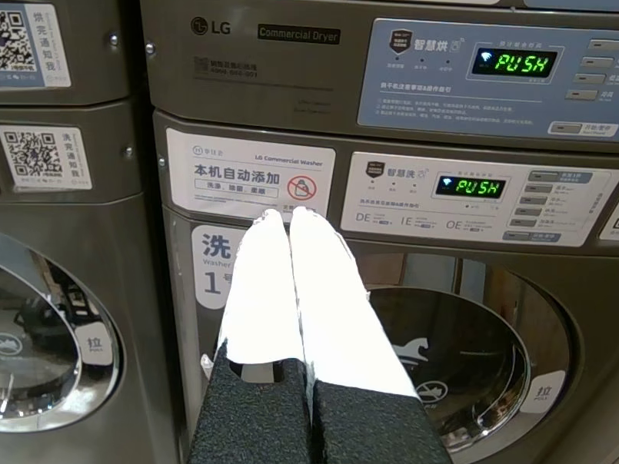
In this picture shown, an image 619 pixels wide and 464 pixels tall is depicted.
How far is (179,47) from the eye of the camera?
1.642 feet

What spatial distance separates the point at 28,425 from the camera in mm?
935

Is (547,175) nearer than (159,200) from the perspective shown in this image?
Yes

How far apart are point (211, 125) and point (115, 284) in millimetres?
334

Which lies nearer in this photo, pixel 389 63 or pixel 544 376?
pixel 389 63

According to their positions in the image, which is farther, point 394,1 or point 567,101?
point 567,101

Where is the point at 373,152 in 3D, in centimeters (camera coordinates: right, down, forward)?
(6.6, -8.6, 55.6)

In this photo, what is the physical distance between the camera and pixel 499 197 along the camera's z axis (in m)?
0.588

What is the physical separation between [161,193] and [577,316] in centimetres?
59.9

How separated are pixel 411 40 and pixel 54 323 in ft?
2.252

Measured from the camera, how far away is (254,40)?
48.9cm

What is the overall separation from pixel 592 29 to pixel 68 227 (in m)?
0.635

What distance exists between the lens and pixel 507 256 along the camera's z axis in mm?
650

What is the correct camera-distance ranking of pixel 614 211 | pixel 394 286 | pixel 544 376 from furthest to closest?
pixel 544 376 → pixel 394 286 → pixel 614 211

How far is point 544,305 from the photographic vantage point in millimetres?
729

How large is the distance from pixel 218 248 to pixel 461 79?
0.350 metres

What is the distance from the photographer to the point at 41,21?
49.5cm

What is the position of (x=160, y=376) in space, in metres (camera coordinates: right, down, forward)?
(-0.281, 0.271, 0.909)

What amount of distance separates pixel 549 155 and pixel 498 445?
596mm

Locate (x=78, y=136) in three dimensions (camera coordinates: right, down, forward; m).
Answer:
(-0.281, -0.117, 0.581)

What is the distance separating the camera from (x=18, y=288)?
0.734 m

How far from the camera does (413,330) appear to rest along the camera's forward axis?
0.762 m

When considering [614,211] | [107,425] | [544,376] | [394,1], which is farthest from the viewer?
[107,425]
